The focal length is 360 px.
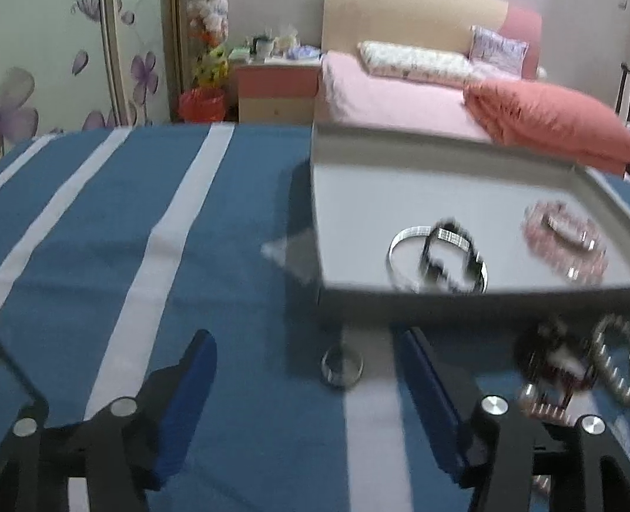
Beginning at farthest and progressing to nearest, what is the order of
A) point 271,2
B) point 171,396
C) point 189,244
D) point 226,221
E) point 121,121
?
point 271,2, point 121,121, point 226,221, point 189,244, point 171,396

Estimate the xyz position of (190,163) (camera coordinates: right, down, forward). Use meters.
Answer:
(-0.118, -0.088, 0.323)

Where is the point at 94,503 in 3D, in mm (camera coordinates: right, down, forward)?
(-38, 44, 43)

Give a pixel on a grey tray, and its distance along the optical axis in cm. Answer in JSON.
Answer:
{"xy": [488, 302], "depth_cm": 18.4}

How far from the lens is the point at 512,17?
5.542 ft

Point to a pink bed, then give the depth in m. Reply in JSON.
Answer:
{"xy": [429, 99], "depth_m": 1.439}

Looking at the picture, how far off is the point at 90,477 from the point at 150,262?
19.2cm

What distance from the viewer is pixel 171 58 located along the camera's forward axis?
177.5 cm

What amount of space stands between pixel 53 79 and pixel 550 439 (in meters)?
1.300

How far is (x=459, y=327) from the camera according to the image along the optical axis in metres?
0.201

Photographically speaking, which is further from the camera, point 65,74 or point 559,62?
point 559,62

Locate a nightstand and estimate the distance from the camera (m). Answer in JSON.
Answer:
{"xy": [276, 90], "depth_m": 1.798}

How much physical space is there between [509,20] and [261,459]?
2.568m

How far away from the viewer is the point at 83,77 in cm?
98.5

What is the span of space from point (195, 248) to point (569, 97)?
1511 millimetres

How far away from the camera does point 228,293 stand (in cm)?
21.1

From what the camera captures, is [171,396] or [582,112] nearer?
[171,396]

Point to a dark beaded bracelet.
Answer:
(438, 259)

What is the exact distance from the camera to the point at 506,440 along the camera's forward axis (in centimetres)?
6.1

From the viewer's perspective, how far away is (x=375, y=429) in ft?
0.510

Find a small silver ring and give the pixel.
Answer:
(342, 368)

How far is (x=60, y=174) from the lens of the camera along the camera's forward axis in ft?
0.996

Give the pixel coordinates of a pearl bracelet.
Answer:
[620,361]
